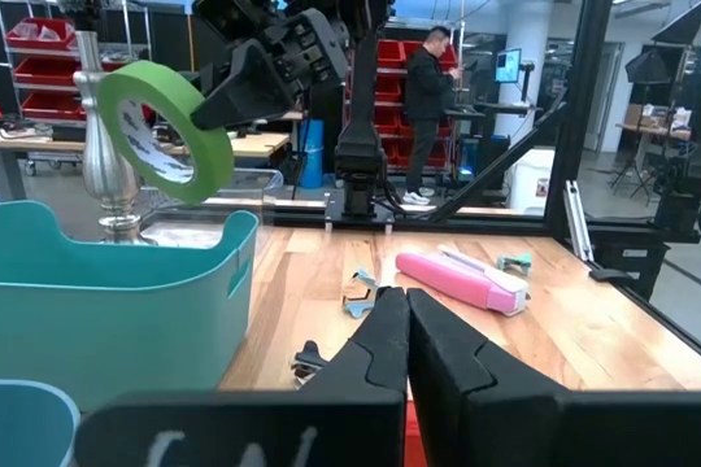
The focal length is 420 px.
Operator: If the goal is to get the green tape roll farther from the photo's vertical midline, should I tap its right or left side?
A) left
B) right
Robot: B) right
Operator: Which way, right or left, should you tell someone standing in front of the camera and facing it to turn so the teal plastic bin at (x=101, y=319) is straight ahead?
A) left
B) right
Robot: B) right
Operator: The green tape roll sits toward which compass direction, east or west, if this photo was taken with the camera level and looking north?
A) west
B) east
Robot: A) west
